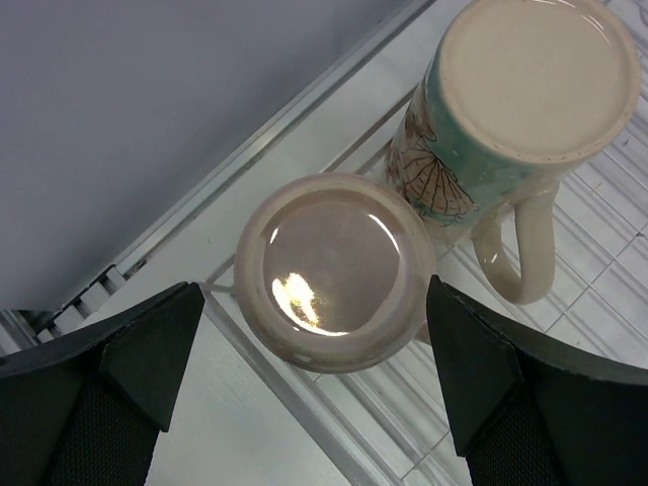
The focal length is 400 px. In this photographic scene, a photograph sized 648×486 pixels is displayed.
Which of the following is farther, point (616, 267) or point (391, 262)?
point (616, 267)

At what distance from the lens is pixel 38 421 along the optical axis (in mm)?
71

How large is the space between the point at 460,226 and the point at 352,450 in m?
0.191

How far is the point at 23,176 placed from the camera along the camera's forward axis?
22.8 centimetres

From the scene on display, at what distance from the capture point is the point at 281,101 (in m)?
0.367

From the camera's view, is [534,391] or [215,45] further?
[215,45]

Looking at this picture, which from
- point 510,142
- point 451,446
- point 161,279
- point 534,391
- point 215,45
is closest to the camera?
point 534,391

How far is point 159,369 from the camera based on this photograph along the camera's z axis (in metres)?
0.119

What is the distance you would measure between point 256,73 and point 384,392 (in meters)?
0.269

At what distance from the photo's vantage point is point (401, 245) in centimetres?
16.0

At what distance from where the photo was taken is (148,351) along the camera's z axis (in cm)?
11.3

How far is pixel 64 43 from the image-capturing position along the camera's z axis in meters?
0.186

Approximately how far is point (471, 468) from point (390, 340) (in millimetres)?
63

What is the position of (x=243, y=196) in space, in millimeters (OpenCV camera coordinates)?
(-73, -42, 334)

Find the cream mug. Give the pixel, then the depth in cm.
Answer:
(334, 271), 16.1 cm

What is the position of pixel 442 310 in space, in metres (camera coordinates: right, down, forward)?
(0.037, 0.021, 0.129)

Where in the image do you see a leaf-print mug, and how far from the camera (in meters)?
(527,81), 0.146 meters

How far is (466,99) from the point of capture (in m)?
0.146

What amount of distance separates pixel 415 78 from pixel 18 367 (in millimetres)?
345
